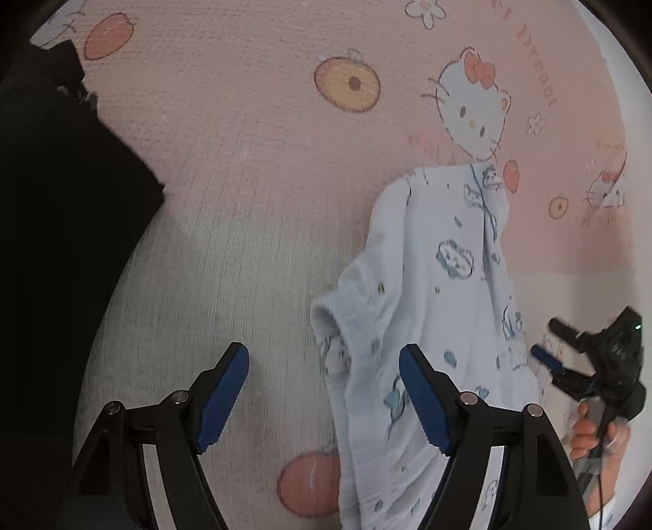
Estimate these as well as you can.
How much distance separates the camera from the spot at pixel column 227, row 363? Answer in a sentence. Looking through the camera, the spot at pixel column 227, row 363 is about 92 millimeters away.
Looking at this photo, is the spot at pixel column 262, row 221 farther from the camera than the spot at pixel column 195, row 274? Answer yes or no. yes
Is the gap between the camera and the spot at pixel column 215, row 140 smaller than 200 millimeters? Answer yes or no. yes
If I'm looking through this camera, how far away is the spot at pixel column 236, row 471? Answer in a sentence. The spot at pixel column 236, row 471 is at a depth of 98 millimeters.
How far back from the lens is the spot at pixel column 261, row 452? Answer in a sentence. Measured from the camera, the spot at pixel column 261, row 452 is 108 millimeters away.
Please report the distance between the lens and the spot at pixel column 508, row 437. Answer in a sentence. The scene depth at the spot at pixel column 508, row 437 is 54 millimeters.
